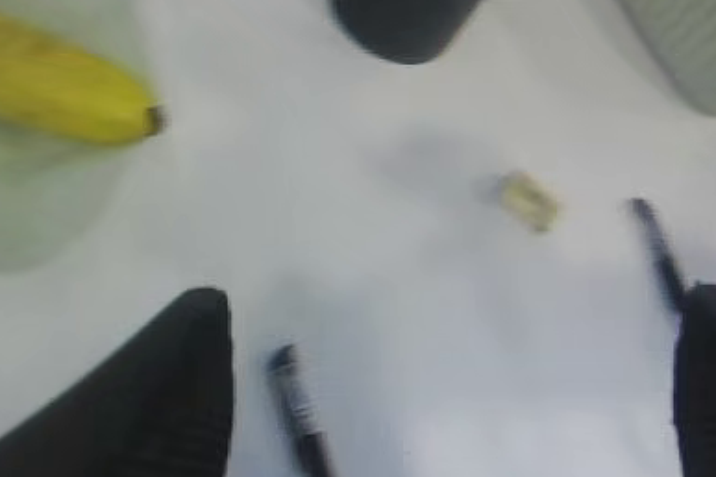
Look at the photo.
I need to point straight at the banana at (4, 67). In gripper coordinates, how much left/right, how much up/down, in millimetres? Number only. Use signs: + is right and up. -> [-172, -39]
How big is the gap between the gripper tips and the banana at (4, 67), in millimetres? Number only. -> 294
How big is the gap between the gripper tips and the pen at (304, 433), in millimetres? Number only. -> 288
